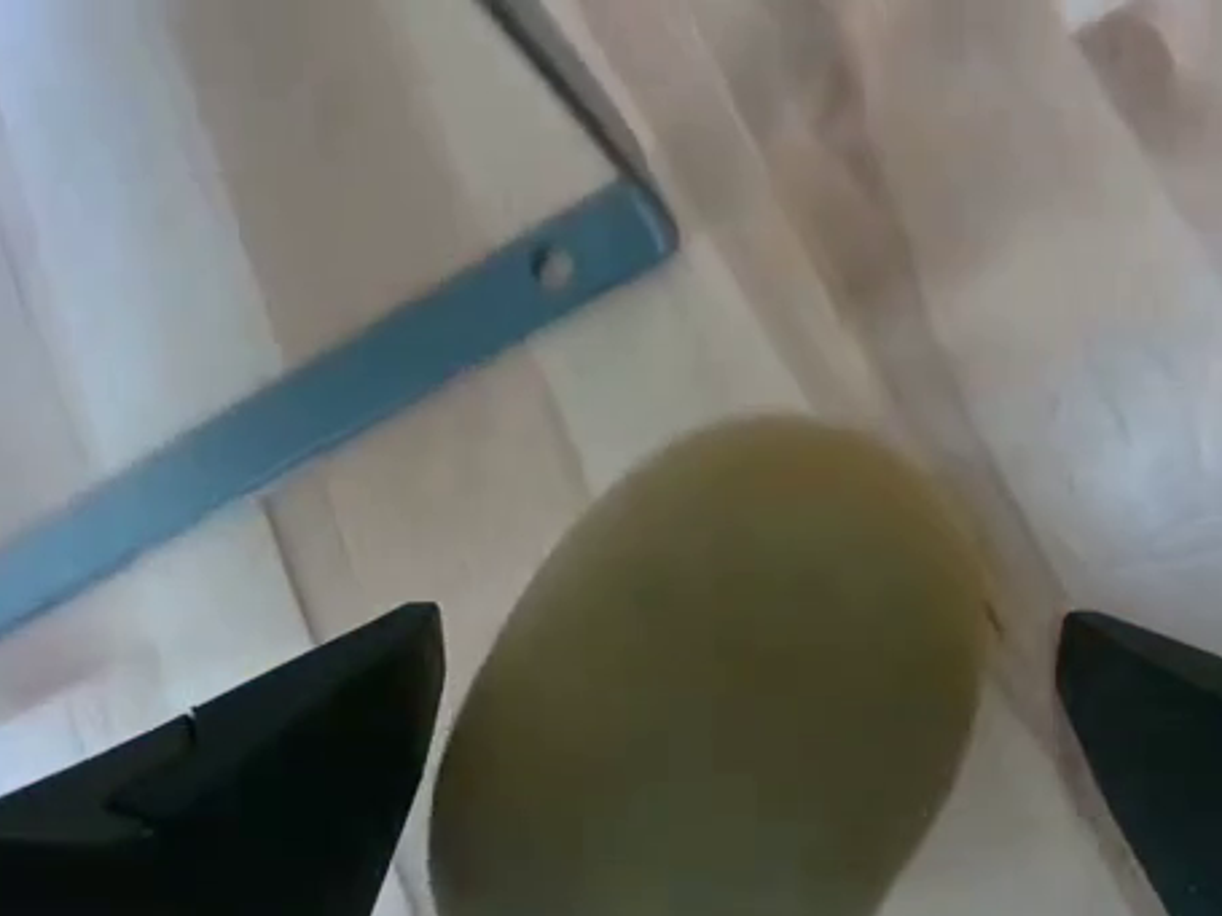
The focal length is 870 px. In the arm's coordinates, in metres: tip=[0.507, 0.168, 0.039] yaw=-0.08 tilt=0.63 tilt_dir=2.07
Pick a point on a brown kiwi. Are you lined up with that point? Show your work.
Brown kiwi: at (723, 702)
Where the gripper would land if it went straight down: (756, 643)
Offset right in the picture ≈ -0.003 m
Offset up in the picture ≈ -0.007 m
Picture right, in the arm's axes = (cos(yaw), sin(yaw)) = (cos(-0.08), sin(-0.08)) = (0.997, -0.080)
Picture up, in the arm's axes = (-sin(yaw), cos(yaw)) = (0.080, 0.997)
Move = offset right × picture right + offset up × picture up = -0.003 × (0.997, -0.080) + (-0.007) × (0.080, 0.997) = (-0.004, -0.007) m
Goal = tip + move = (0.507, 0.168) + (-0.004, -0.007) = (0.503, 0.161) m
Distance to move = √((-0.004)² + (-0.007)²) = 0.008 m
Lined up (within 0.02 m)? 0.008 < 0.02, so yes
